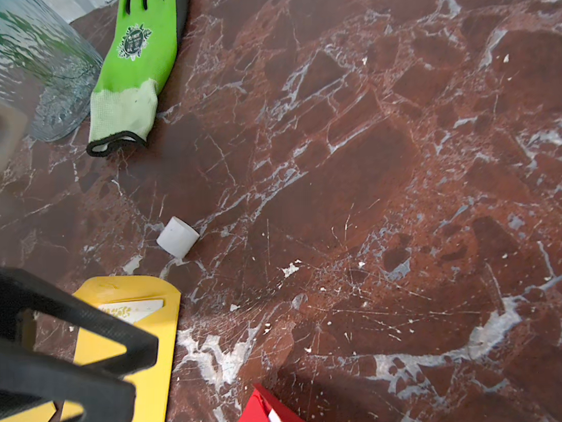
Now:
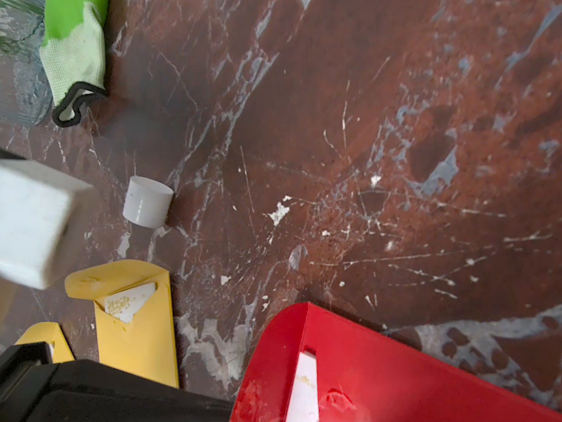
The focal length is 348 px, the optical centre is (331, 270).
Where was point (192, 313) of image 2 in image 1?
[196, 329]
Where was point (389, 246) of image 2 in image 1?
[364, 304]
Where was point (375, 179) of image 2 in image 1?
[361, 264]
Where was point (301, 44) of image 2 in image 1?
[325, 172]
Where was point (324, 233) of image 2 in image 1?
[322, 289]
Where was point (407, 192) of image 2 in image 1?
[380, 275]
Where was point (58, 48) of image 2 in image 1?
[109, 97]
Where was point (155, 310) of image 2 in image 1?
[158, 322]
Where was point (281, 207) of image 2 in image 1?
[292, 266]
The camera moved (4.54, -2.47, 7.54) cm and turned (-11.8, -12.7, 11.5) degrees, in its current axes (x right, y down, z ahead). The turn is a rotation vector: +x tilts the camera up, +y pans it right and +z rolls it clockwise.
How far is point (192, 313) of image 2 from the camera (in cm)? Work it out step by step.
In image 1: (196, 329)
Lens distortion: small
With the camera's turn undone = (196, 329) rotated by (11.8, 12.7, -11.5) degrees = (287, 272)
Shift in x = 287 − 192 = 95 px
Pixels from centre = 287 − 331 = -44 px
Depth = (focal length × move right − pixels from centre × move ahead) ÷ shift = (348 × 4.54 − (-44) × 7.54) ÷ 95 = (1579.92 − (-331.76)) ÷ 95 = 1911.68 ÷ 95 = 20.1 cm
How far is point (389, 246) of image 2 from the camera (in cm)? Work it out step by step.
In image 1: (364, 304)
Lens distortion: small
With the camera's turn undone = (364, 304) rotated by (11.8, 12.7, -11.5) degrees = (444, 216)
Shift in x = 444 − 389 = 55 px
Pixels from centre = 444 − 331 = 113 px
Depth = (focal length × move right − pixels from centre × move ahead) ÷ shift = (348 × 4.54 − 113 × 7.54) ÷ 55 = (1579.92 − 852.02) ÷ 55 = 727.9 ÷ 55 = 13.2 cm
